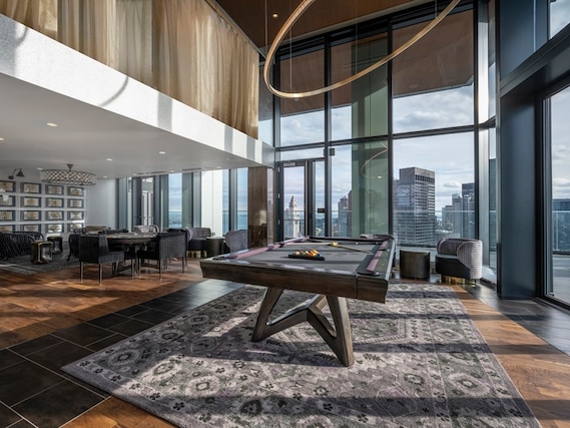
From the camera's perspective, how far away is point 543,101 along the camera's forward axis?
383cm

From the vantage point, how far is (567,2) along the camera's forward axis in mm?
3300

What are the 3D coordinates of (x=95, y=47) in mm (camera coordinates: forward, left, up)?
(3443, 2331, 2051)

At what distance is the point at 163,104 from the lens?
4.16 m

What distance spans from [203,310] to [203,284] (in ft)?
4.52

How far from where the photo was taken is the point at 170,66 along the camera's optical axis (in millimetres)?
4667

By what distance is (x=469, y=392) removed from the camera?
6.14ft

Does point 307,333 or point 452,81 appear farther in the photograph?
point 452,81

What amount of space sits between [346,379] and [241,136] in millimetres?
5167

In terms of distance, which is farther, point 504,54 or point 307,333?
point 504,54

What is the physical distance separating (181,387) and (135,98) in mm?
3496

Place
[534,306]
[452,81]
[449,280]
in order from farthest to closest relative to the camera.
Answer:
[452,81] > [449,280] > [534,306]

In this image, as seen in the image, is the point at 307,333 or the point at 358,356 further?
the point at 307,333

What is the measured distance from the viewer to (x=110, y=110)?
3.39 metres

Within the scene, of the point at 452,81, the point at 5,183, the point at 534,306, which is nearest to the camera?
the point at 534,306

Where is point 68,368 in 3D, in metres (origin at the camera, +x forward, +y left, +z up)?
(2.22, 1.71, -1.22)

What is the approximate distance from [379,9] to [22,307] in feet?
26.1

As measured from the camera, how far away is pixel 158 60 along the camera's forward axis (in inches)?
180

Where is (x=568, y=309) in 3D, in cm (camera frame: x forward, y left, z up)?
(339, -358, -120)

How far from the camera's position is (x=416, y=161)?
6.04m

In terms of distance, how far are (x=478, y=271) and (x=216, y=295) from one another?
4317mm

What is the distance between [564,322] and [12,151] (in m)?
9.39

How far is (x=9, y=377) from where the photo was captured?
212cm
